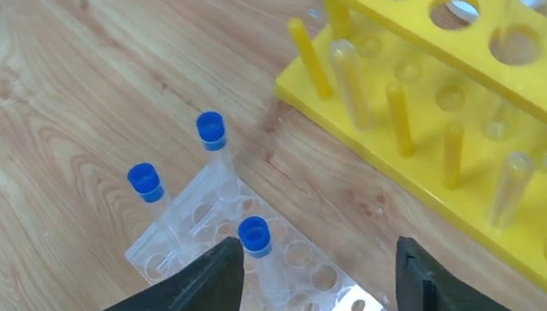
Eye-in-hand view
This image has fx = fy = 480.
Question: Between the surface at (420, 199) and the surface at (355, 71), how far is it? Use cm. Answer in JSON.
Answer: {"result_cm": 8.8}

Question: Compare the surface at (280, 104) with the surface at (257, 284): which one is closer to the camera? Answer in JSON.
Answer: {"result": "surface at (257, 284)"}

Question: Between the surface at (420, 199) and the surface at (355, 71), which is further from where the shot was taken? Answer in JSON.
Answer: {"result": "surface at (420, 199)"}

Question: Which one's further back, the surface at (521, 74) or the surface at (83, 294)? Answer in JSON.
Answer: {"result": "surface at (83, 294)"}

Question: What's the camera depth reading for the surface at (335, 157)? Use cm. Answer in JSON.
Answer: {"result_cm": 29.8}

